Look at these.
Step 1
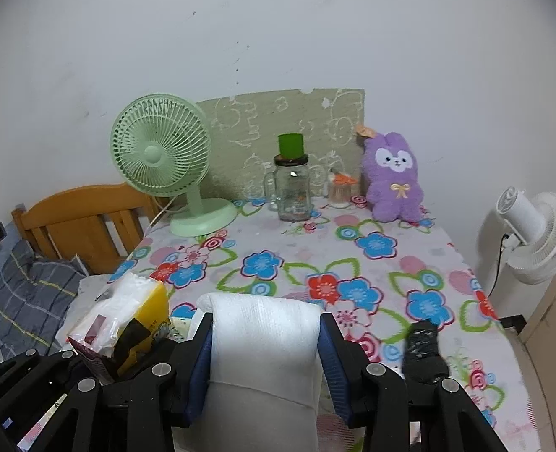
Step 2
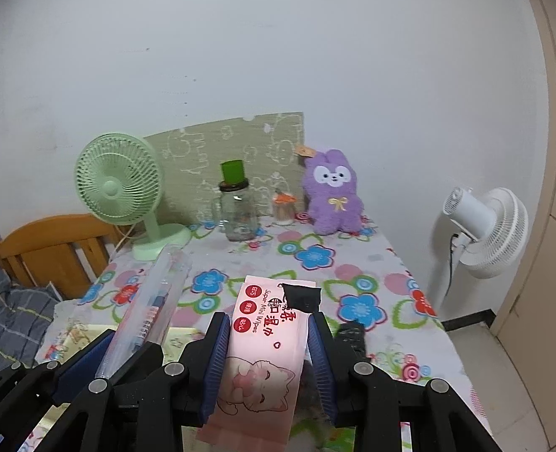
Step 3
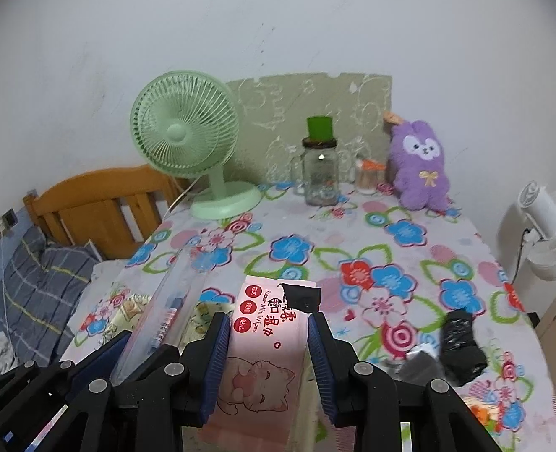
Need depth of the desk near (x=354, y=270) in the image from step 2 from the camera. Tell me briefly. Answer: Somewhere near 47.3 cm.
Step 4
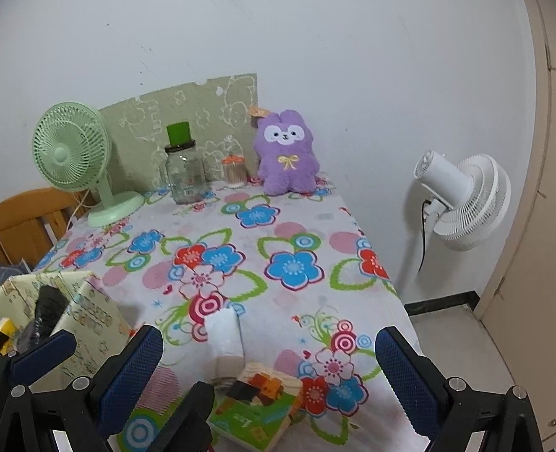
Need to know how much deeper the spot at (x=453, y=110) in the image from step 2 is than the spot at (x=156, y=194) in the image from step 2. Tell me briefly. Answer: By about 9.3 cm.
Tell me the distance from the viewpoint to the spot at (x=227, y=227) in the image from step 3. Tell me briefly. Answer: 51.9 cm.
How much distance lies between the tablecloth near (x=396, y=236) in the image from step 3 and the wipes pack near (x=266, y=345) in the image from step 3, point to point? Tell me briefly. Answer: ~39.3 cm
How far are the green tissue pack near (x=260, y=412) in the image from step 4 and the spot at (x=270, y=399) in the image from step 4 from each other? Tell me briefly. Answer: Around 1.4 cm.
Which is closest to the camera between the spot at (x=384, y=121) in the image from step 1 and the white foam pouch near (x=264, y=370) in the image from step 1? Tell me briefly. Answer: The white foam pouch near (x=264, y=370) in the image from step 1, I think.
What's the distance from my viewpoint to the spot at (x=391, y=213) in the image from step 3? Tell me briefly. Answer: Estimated at 50.1 cm.
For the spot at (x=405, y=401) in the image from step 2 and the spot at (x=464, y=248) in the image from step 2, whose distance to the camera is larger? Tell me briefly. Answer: It's the spot at (x=464, y=248) in the image from step 2.
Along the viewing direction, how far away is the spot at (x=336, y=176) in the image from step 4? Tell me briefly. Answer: Estimated at 71.7 cm.
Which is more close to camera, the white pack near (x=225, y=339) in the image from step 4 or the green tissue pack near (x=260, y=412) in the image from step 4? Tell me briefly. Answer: The green tissue pack is closer to the camera.
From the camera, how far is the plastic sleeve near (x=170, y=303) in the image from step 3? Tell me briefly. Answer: About 13.8 cm from the camera.
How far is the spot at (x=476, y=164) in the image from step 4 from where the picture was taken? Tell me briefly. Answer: About 54.2 cm from the camera.
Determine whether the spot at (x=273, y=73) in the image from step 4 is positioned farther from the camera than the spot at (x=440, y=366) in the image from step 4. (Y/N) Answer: N
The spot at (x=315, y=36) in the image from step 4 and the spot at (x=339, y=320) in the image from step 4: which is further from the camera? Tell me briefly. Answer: the spot at (x=315, y=36) in the image from step 4
